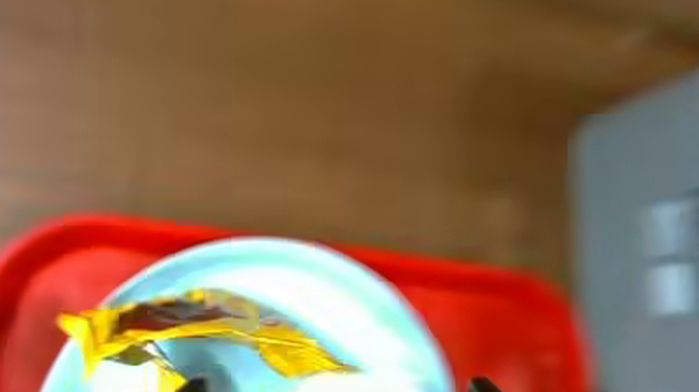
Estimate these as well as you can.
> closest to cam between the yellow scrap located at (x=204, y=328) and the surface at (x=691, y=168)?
The yellow scrap located at (x=204, y=328)
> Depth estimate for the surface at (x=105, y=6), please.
~32.5 centimetres
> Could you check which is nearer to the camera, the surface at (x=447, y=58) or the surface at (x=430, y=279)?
The surface at (x=430, y=279)
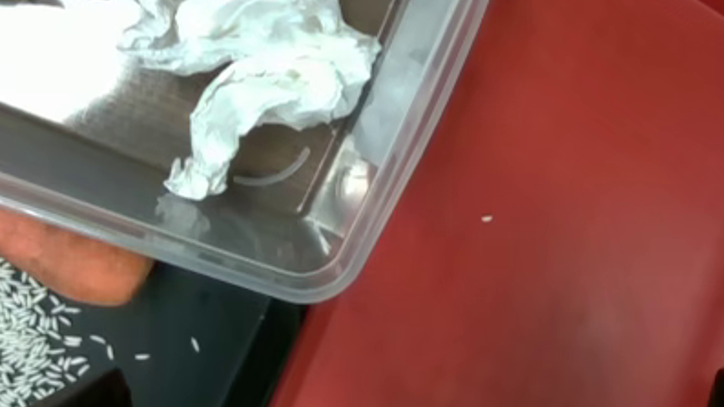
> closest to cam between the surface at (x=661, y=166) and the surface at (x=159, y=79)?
The surface at (x=159, y=79)
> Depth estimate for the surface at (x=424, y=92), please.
~19.7 centimetres
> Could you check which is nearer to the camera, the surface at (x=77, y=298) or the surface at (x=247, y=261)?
The surface at (x=247, y=261)
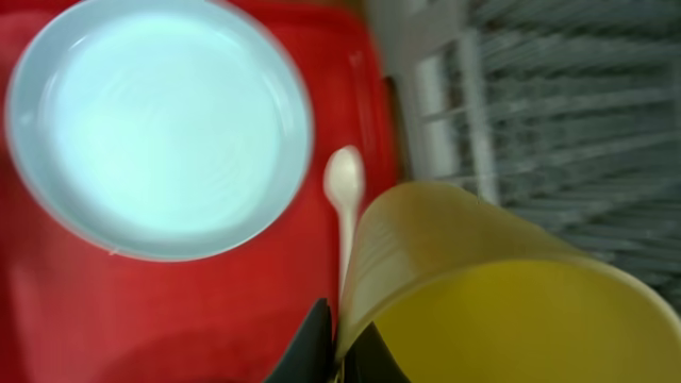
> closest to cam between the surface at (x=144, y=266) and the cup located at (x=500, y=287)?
The cup located at (x=500, y=287)
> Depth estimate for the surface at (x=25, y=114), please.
~20.3 centimetres
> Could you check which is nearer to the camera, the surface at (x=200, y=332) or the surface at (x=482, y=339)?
The surface at (x=482, y=339)
